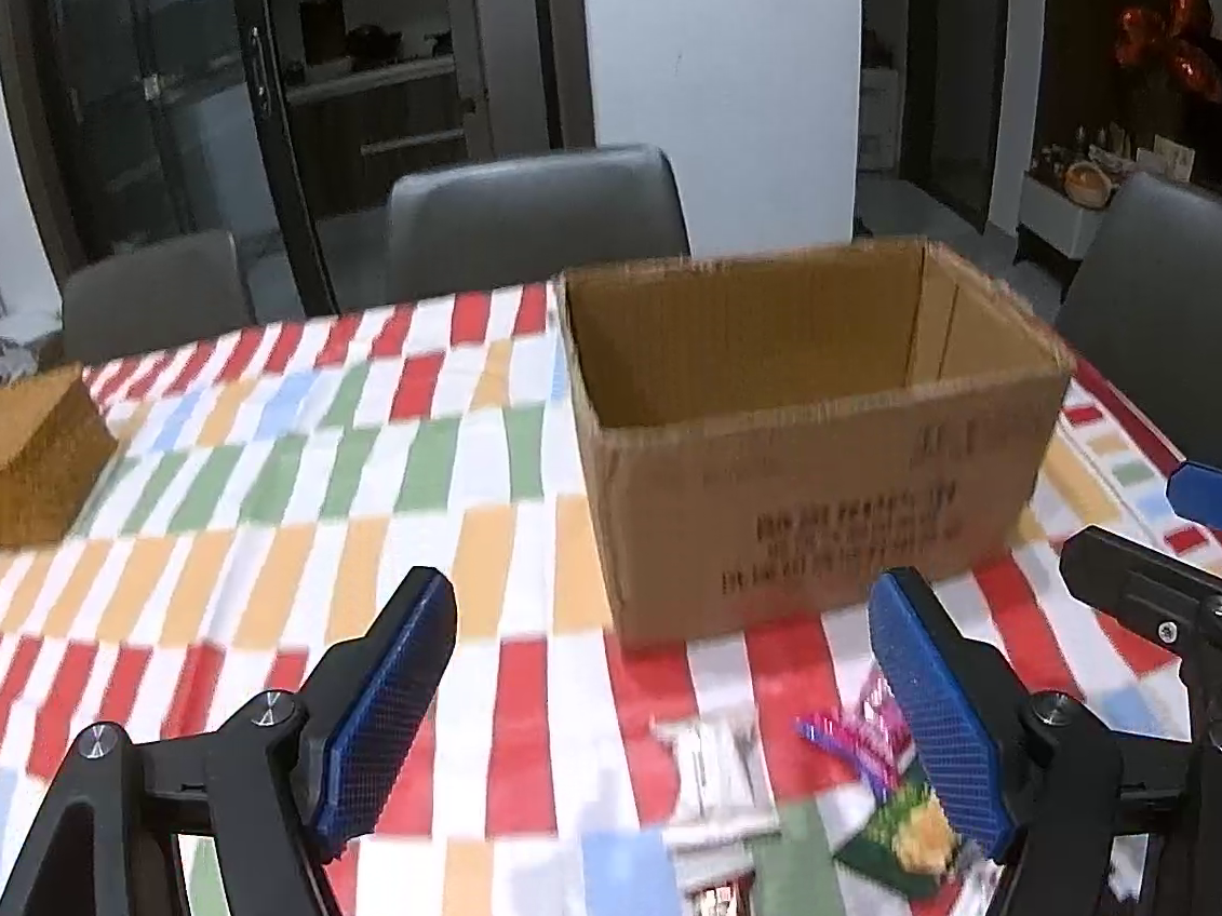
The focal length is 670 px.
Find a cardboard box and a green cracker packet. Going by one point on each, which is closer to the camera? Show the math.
Cardboard box: pixel (799, 425), depth ≈ 25.1 cm
Green cracker packet: pixel (907, 849), depth ≈ 21.7 cm
Comparison: 21.7 < 25.1
Answer: green cracker packet
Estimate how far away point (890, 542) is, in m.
0.312
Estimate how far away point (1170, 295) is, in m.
0.667
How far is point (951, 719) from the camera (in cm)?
7.8
